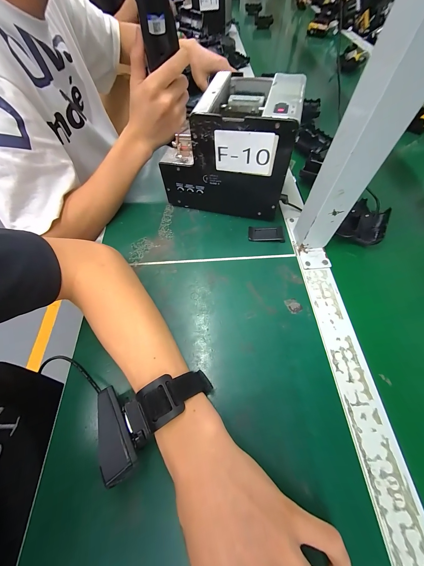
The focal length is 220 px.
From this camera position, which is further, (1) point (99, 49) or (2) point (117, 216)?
(1) point (99, 49)

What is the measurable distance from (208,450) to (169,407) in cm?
4.5

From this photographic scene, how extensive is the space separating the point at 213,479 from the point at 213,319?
14.9 cm

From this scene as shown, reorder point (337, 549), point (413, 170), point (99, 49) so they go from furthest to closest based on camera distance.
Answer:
point (413, 170) > point (99, 49) > point (337, 549)

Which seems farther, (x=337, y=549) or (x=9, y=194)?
(x=9, y=194)

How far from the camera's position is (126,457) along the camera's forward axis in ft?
0.587

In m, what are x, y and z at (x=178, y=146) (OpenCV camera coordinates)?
(-0.050, -0.202, 0.311)

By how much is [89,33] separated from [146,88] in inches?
12.81

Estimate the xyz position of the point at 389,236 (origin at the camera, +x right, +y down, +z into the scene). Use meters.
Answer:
(0.465, -0.124, 0.577)

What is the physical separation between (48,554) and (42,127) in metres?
0.452

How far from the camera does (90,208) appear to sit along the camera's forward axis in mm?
333

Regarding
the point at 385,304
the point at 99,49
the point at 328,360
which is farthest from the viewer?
the point at 385,304

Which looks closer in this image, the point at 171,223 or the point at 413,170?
the point at 171,223

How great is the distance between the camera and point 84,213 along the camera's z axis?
0.329m

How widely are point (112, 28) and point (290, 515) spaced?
87.5cm

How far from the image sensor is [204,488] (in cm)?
16.5

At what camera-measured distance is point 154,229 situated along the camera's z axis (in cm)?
35.0

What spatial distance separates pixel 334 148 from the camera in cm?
22.0

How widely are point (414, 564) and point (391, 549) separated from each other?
0.056 ft

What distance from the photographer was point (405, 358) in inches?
22.54

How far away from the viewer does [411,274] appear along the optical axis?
56.9 centimetres

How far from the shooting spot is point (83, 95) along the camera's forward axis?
1.289 feet

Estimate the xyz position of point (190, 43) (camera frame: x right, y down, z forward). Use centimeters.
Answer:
(-4.9, -53.6, 46.6)
